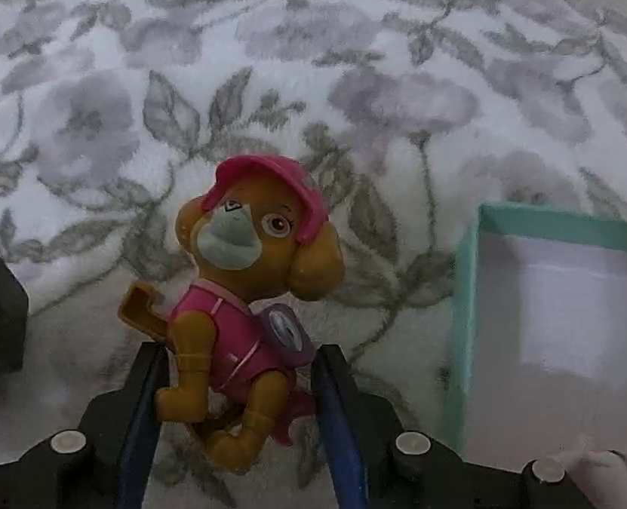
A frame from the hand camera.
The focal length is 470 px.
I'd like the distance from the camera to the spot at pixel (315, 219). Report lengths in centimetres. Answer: 12 cm
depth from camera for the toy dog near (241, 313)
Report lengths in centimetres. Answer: 11 cm
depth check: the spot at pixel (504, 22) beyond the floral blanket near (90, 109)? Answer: yes
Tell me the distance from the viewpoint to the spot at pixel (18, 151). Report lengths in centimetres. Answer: 20 cm
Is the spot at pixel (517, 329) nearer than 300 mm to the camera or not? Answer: yes
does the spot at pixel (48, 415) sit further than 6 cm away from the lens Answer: yes
